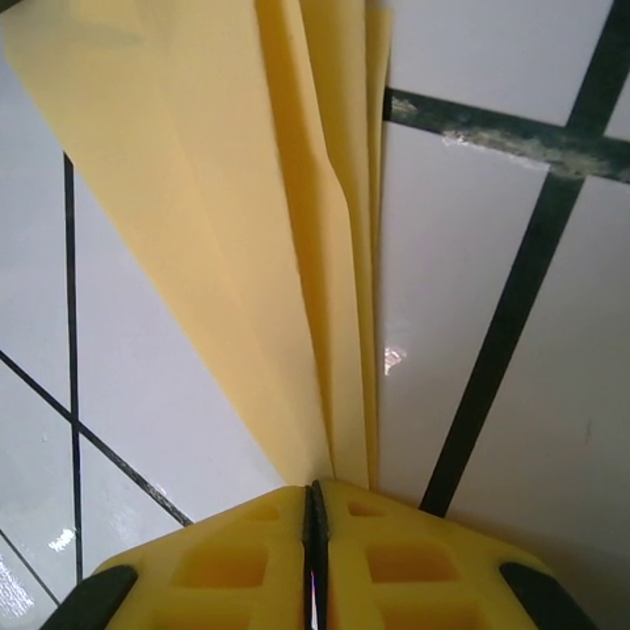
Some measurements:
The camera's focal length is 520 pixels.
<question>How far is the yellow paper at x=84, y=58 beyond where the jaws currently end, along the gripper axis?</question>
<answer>0.043m</answer>
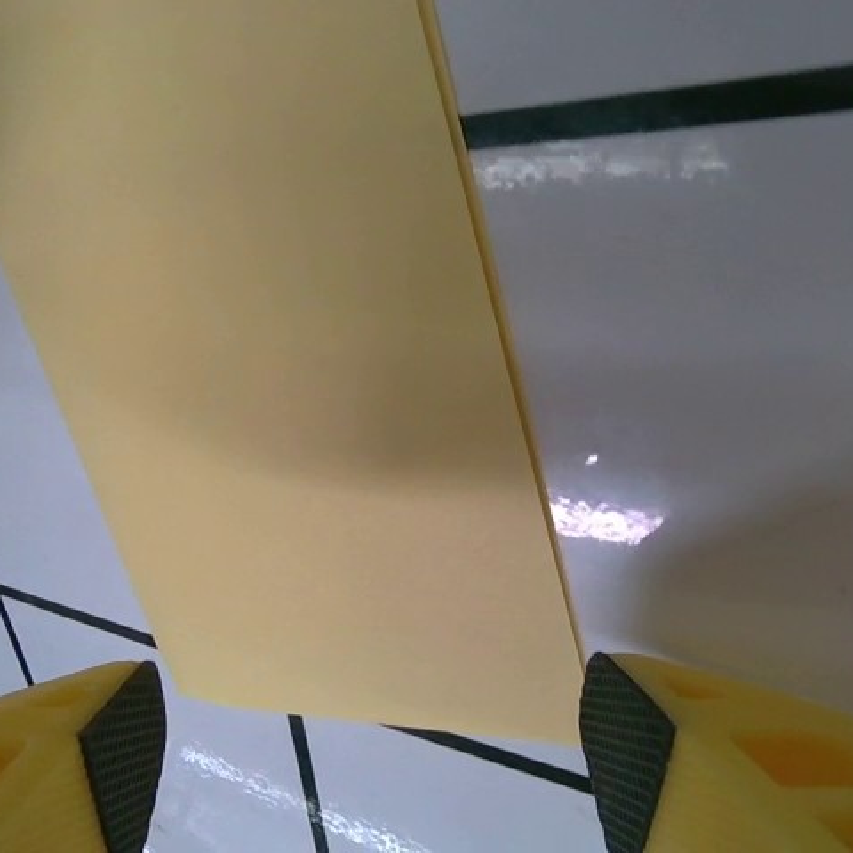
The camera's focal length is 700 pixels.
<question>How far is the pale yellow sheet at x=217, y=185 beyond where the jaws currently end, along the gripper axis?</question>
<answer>0.040m</answer>
